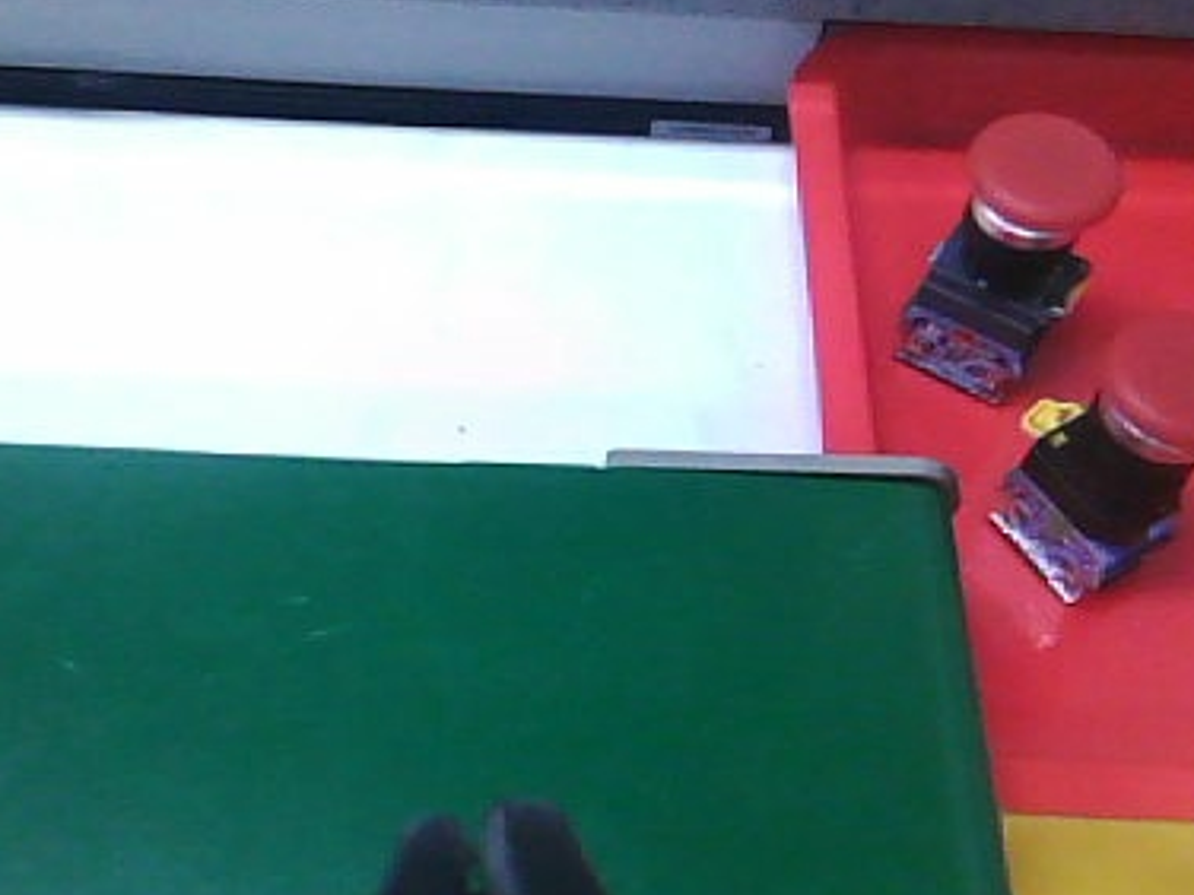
> Tell me how wide the red button at (1046, 172) is.
3.7 centimetres.
> Where along the depth axis is the red button at (1046, 172), counting from the camera?
38.5 centimetres.
